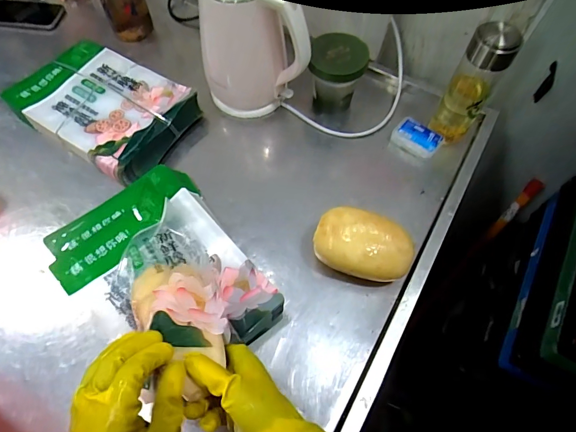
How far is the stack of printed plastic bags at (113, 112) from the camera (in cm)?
68.8
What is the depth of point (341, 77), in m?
0.632
